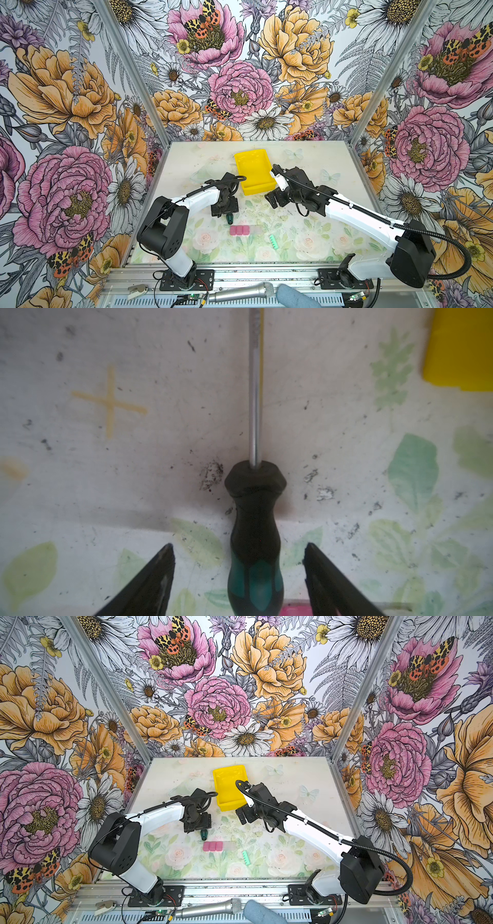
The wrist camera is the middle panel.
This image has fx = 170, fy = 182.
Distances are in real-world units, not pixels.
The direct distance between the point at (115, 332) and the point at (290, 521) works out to 128 millimetres.
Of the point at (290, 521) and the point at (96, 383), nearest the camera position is the point at (96, 383).
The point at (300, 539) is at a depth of 115 millimetres.
